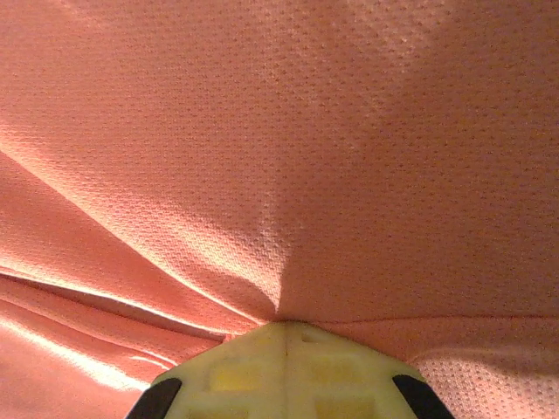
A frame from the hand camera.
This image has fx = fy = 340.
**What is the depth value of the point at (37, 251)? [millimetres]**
About 96 millimetres from the camera.

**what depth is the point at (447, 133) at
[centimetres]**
The depth is 6.0 centimetres.

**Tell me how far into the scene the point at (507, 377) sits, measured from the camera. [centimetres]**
The camera is 7.4 centimetres from the point at (507, 377).

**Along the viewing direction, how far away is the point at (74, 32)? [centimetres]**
Close to 7.6 centimetres.

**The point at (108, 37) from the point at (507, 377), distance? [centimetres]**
11.5 centimetres

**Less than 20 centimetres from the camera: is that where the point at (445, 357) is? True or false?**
true

